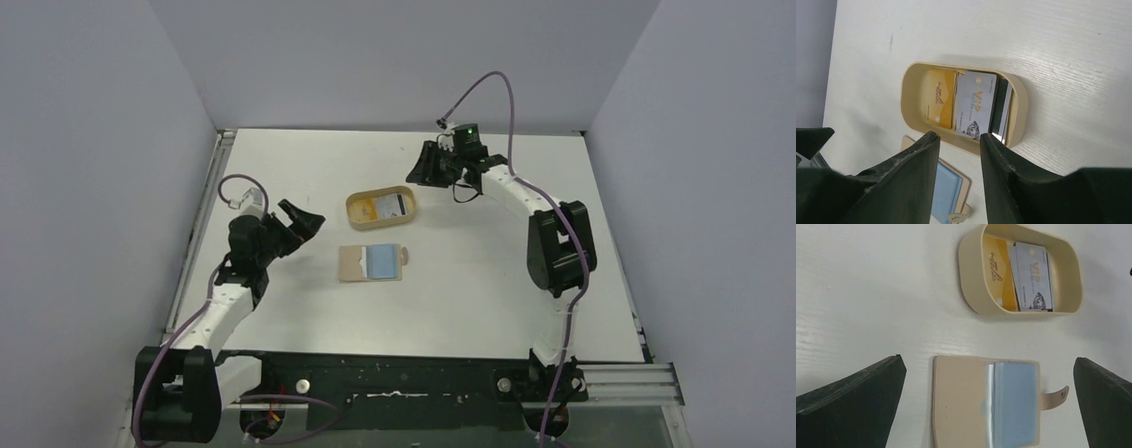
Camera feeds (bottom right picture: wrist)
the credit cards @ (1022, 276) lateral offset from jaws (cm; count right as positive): +3
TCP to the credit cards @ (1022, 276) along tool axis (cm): 20
